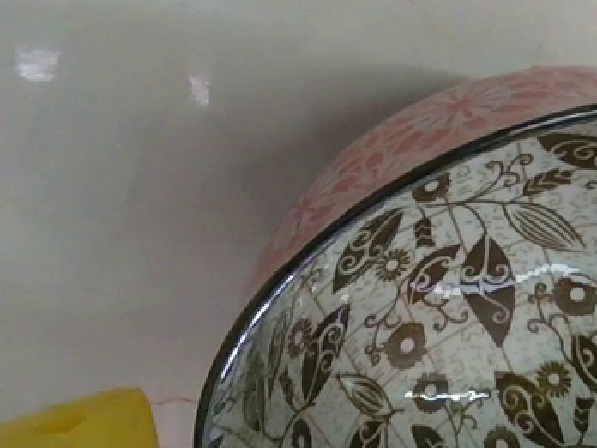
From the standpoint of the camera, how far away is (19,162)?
0.132 meters

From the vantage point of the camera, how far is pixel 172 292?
15.5cm

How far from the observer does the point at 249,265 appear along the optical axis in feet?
0.501

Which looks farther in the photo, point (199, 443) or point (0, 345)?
point (0, 345)

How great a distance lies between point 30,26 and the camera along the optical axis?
11.7 centimetres

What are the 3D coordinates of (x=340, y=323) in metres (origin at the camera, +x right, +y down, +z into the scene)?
(0.009, 0.021, 0.144)

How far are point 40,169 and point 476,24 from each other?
87mm

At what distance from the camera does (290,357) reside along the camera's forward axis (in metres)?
0.135

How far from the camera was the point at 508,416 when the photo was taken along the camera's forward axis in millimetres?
154

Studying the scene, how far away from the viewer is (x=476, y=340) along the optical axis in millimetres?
156

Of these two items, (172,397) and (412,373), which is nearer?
(412,373)

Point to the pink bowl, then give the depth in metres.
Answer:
(560, 326), 0.153 metres

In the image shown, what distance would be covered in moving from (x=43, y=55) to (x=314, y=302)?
68 millimetres

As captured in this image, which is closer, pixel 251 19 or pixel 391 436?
pixel 251 19

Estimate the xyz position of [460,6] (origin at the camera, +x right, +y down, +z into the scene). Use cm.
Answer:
(3.0, -4.0, 12.0)

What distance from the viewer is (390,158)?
0.292 ft

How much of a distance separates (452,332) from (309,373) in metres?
0.036

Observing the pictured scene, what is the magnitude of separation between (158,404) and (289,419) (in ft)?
0.179
